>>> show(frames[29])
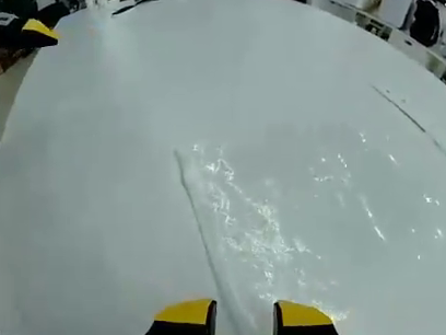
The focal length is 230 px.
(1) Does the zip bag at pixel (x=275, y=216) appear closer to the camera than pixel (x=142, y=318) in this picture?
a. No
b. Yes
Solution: a.
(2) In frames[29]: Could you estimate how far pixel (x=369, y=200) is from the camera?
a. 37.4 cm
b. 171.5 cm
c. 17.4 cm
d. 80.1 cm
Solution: c.
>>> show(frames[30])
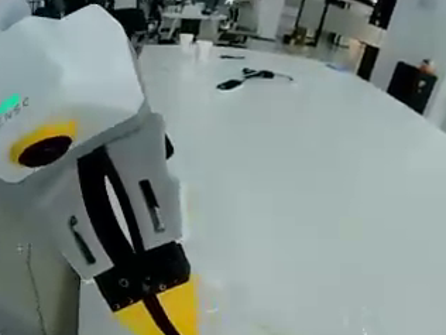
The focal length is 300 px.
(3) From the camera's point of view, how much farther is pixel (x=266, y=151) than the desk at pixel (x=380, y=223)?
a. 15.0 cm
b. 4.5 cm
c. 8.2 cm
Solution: a.
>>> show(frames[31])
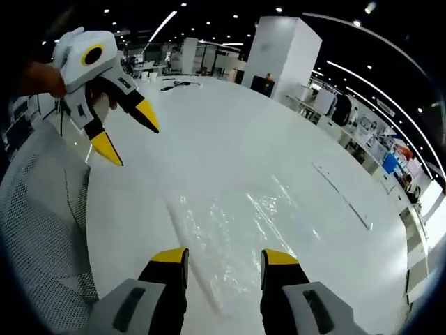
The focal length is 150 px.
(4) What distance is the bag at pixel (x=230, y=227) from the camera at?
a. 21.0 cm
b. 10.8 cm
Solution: a.
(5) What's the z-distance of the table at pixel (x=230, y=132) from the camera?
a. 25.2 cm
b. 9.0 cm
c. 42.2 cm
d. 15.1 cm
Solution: c.
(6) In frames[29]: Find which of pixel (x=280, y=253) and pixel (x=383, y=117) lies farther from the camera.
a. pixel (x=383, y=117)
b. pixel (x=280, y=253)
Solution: a.
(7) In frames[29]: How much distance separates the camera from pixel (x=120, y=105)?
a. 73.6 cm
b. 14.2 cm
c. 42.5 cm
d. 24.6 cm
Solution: d.
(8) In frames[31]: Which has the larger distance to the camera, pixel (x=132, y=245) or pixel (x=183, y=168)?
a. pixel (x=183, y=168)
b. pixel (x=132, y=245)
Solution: a.
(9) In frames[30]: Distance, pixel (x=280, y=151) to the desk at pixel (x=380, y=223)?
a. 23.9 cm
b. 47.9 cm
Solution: a.
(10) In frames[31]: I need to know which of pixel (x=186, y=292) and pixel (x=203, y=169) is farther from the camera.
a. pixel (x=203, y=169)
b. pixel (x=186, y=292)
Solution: a.
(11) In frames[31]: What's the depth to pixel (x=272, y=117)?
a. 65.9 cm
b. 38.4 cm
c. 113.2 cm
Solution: a.
